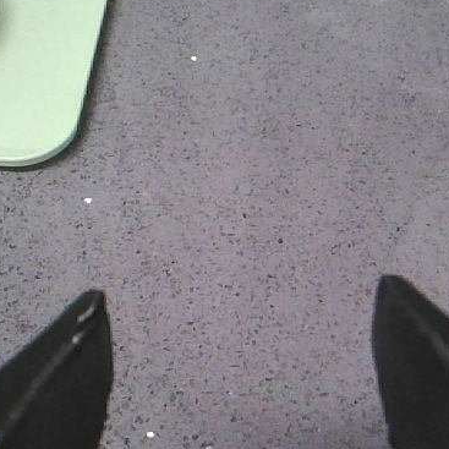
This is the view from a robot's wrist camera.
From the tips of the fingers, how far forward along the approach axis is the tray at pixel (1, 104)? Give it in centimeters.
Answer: I'd say 29.2 centimeters.
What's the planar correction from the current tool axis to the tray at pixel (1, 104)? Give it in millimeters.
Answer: The gripper should go 161 millimeters left and 34 millimeters down.
